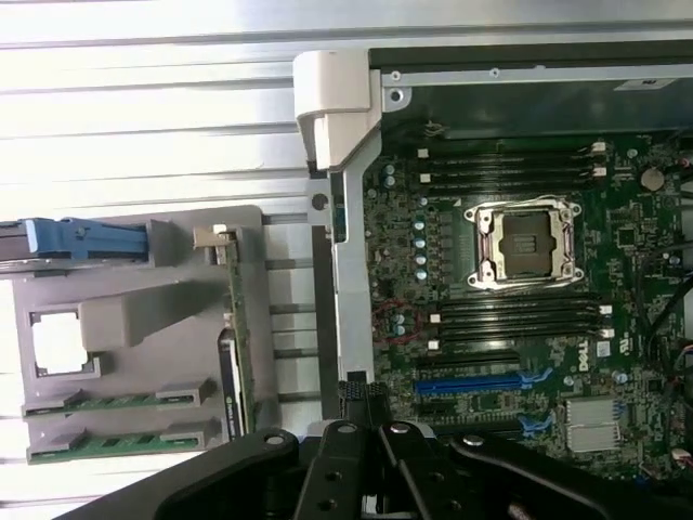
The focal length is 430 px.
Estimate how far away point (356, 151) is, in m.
0.22
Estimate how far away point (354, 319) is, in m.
0.21
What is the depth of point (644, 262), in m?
0.36
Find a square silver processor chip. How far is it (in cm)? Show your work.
Location: (525, 248)
Endpoints: (478, 245), (573, 240)
Span in pixels = sqrt((573 - 478)^2 + (245 - 240)^2) = 95 px
Real span: about 8.2 cm
Depth = focal length * real span / span in pixels = 430 * 8.2 / 95 = 37.1 cm
